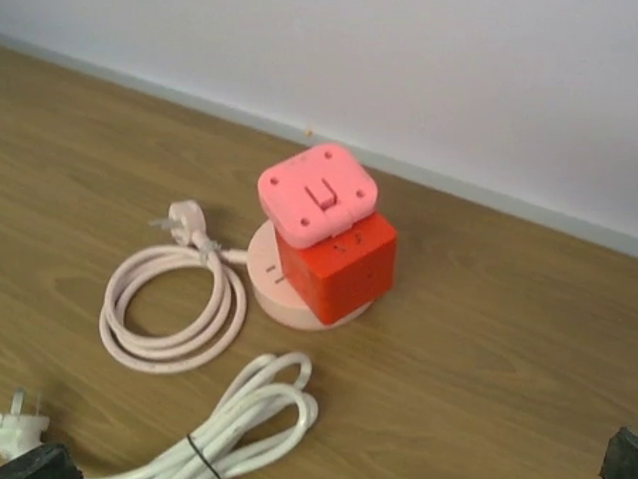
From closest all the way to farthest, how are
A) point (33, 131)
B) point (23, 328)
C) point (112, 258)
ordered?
point (23, 328) < point (112, 258) < point (33, 131)

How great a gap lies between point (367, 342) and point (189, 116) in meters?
0.317

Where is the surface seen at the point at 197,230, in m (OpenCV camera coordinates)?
(-0.096, -0.007, 0.445)

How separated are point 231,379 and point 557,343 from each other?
0.759ft

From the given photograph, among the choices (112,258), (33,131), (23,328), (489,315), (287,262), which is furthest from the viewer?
(33,131)

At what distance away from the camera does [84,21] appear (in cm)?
61.1

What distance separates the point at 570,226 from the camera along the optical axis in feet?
1.473

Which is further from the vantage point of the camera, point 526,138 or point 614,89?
point 526,138

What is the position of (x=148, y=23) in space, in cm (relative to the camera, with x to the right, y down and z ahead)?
(-16.5, -20.8, 55.8)

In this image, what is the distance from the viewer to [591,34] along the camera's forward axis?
345 mm

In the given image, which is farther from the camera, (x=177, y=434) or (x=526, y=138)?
(x=526, y=138)

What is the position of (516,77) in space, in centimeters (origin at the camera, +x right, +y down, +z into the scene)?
(13.9, -11.4, 39.3)

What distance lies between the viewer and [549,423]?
345 mm

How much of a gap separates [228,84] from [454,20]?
25.3cm

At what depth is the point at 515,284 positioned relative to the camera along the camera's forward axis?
0.416 meters

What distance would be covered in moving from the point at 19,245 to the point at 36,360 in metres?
0.122

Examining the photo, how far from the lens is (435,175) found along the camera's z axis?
0.499 m

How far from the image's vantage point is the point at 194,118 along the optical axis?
1.889ft

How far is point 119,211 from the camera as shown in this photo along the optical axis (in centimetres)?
49.8

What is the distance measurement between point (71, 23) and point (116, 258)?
31.4 centimetres

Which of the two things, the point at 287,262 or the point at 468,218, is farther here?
the point at 468,218

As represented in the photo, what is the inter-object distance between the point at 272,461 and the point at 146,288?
182mm

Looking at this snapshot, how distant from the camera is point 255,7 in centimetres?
47.1
